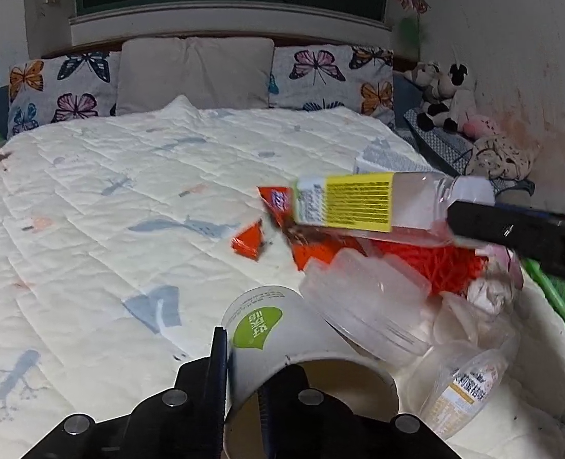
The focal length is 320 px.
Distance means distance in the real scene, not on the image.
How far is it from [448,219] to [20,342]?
0.290m

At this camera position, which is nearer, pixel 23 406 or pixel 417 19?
pixel 23 406

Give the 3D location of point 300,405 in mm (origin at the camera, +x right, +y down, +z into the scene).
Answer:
(6, 45, 73)

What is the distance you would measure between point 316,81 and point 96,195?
1.047 meters

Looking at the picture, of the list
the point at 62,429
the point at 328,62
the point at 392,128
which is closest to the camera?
the point at 62,429

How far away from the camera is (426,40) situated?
4.768ft

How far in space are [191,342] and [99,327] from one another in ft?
0.225

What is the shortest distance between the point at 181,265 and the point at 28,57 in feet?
5.195

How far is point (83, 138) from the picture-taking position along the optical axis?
446 mm

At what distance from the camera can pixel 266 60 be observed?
1095 millimetres

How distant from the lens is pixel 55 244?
0.810 ft

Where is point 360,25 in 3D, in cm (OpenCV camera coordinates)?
(56.8, -136.6, 176.6)

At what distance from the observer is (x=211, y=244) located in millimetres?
270

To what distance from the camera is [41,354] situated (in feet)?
0.515

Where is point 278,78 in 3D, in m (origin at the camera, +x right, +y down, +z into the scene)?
(-0.001, -0.584, 1.130)

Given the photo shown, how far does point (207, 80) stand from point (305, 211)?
101.2 centimetres

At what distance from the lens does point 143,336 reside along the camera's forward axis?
0.188m

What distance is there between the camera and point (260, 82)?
1.115 meters

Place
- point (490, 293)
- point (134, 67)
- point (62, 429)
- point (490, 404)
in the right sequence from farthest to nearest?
point (134, 67) → point (490, 293) → point (490, 404) → point (62, 429)

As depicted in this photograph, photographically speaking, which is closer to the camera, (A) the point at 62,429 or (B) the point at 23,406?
(A) the point at 62,429

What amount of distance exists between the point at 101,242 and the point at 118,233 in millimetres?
18

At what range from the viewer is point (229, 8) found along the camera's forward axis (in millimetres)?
1573

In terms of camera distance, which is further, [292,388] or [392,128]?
[392,128]
